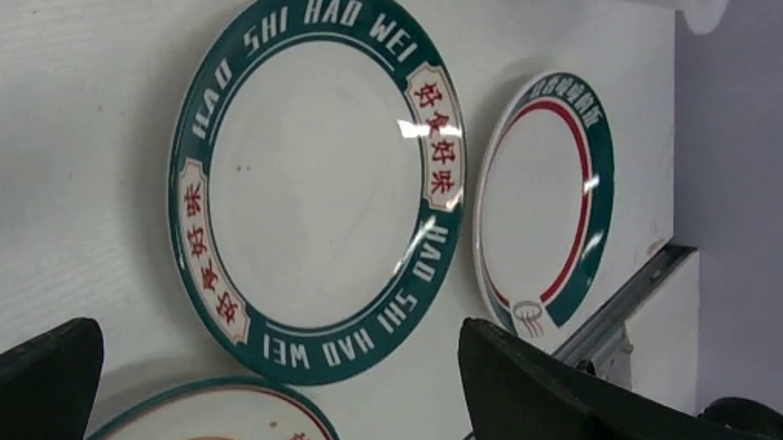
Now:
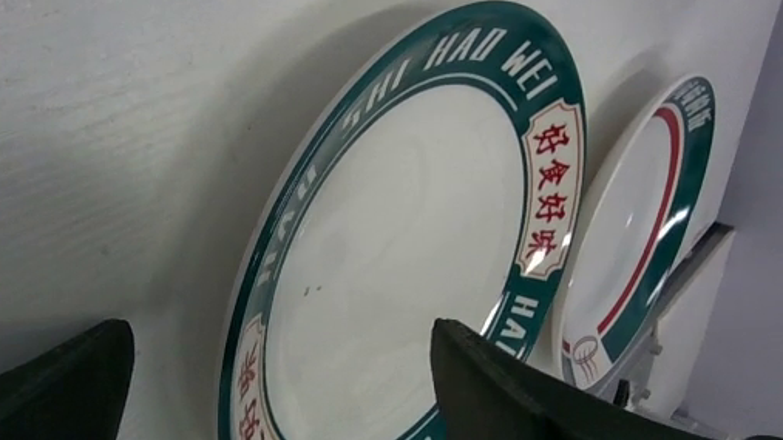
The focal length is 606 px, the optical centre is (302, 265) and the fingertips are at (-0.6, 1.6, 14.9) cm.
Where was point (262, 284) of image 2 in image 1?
[198, 136]
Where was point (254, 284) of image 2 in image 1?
[188, 130]
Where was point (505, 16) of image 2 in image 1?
out of view
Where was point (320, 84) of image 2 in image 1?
[226, 14]
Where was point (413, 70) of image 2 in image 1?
[295, 20]
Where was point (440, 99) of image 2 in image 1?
[327, 50]
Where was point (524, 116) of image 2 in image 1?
[401, 76]
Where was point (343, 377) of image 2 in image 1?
[277, 249]
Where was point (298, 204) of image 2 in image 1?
[221, 91]
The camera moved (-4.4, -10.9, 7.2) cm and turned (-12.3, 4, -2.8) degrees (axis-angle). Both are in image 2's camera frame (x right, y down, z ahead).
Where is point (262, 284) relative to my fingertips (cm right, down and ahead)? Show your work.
Match in image 1: (198, 136)
Lens distortion: small
Corrected for the turn = (198, 136) rotated by (12.3, -4, 2.8) degrees = (155, -19)
Parallax in y = -19 − 284 = -303 px
Pixels from centre = -19 − 265 = -284 px
Depth = (focal length × move down − pixels from centre × move ahead) ÷ parallax = (606 × (-10.9) − (-284) × 7.2) ÷ (-303) = (-6605.4 − (-2044.8)) ÷ (-303) = -4560.6 ÷ (-303) = 15.1 cm
Right of the camera = (x − centre x) × depth ÷ focal length = (262 − 302) × 15.1 ÷ 606 = -1.0 cm
Down from the camera = (y − centre y) × depth ÷ focal length = (284 − 265) × 15.1 ÷ 606 = 0.5 cm
From the fingertips = (right, down, depth) − fingertips = (-1.0, 0.5, 15.1) − (-0.6, 1.6, 14.9) = (-0.4, -1.1, 0.2) cm
Between the fingers? maybe
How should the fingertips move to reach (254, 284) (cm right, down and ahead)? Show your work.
Match in image 1: (188, 130)
Lens distortion: small
Corrected for the turn = (188, 130) rotated by (12.3, -4, 2.8) degrees = (143, -27)
Parallax in y = -27 − 284 = -311 px
Pixels from centre = -27 − 265 = -292 px
Depth = (focal length × move down − pixels from centre × move ahead) ÷ parallax = (606 × (-10.9) − (-292) × 7.2) ÷ (-311) = (-6605.4 − (-2102.4)) ÷ (-311) = -4503 ÷ (-311) = 14.5 cm
Right of the camera = (x − centre x) × depth ÷ focal length = (254 − 302) × 14.5 ÷ 606 = -1.1 cm
Down from the camera = (y − centre y) × depth ÷ focal length = (284 − 265) × 14.5 ÷ 606 = 0.5 cm
From the fingertips = (right, down, depth) − fingertips = (-1.1, 0.5, 14.5) − (-0.6, 1.6, 14.9) = (-0.5, -1.1, -0.4) cm
Between the fingers? maybe
